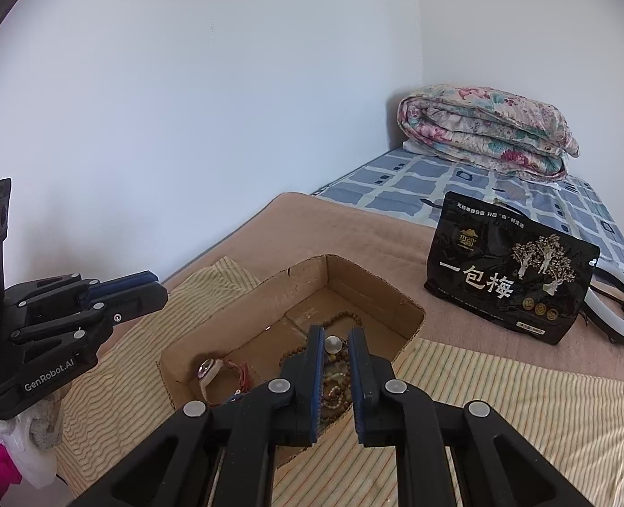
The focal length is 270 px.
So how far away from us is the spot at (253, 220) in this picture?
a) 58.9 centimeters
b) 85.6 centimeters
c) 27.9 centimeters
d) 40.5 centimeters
a

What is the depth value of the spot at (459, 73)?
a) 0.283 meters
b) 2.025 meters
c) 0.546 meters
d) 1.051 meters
d

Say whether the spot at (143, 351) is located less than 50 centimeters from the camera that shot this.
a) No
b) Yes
b

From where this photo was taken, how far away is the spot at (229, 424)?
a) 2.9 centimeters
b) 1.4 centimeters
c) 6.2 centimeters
c

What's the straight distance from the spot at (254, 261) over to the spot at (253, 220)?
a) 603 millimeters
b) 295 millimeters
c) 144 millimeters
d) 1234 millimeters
c

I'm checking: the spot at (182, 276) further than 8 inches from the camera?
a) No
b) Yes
b

